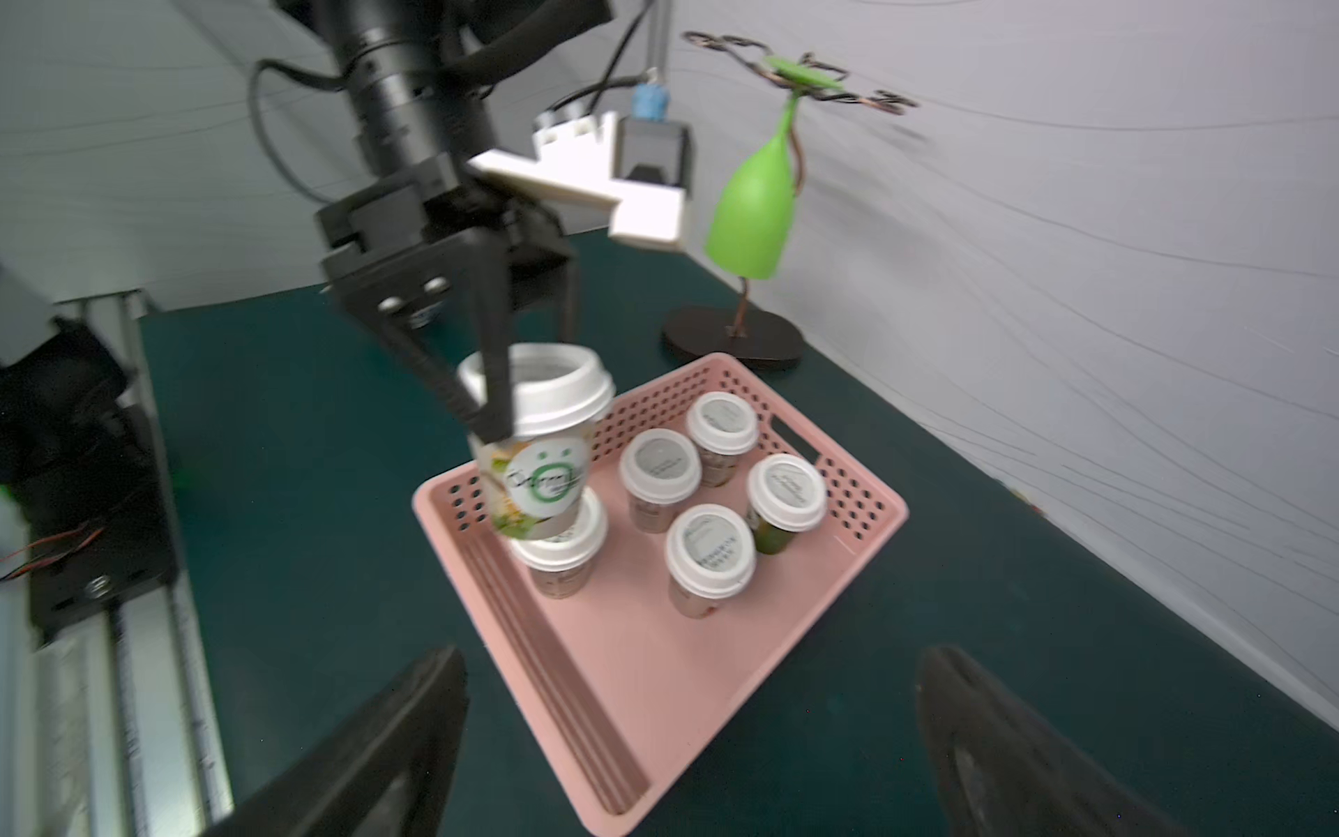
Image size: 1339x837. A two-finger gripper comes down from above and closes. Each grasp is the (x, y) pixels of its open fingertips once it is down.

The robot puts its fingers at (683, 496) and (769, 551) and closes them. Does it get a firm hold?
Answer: No

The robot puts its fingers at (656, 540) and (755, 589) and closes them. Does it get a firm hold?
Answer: Yes

